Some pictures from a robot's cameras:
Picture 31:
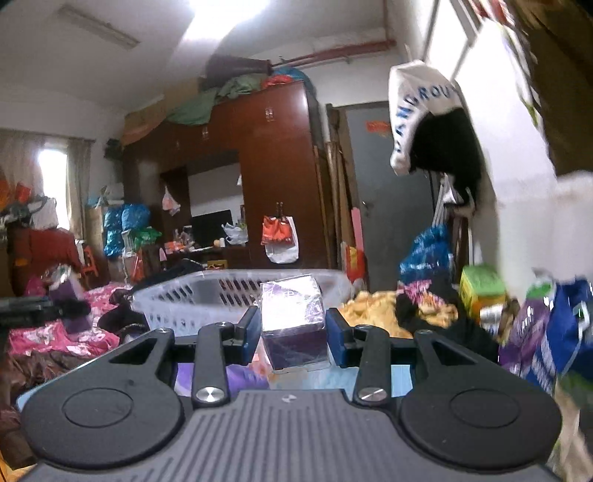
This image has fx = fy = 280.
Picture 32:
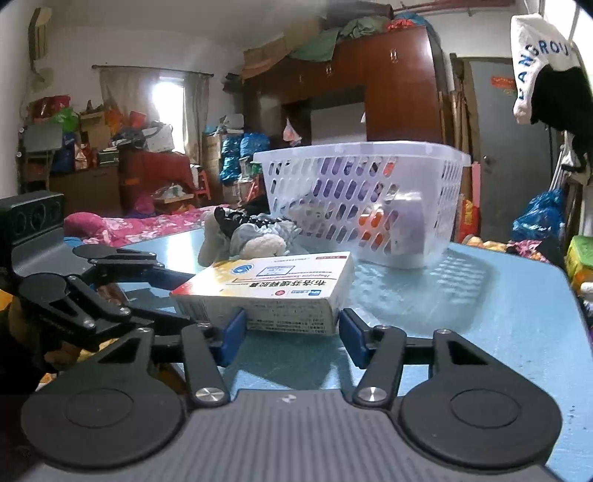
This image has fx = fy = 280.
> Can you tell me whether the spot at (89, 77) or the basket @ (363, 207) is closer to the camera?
the basket @ (363, 207)
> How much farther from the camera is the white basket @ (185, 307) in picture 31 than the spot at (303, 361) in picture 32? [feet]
0.5 ft
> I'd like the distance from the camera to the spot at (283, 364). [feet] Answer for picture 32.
0.5 ft
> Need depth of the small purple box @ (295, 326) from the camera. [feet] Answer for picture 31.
0.4 ft
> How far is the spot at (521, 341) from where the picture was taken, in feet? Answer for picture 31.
1.9 ft
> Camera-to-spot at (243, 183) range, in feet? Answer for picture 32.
10.8 ft
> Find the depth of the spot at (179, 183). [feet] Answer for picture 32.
10.1 ft
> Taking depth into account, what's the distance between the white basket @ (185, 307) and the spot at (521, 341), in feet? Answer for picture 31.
2.9 ft
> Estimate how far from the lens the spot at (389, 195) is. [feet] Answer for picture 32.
0.9 ft
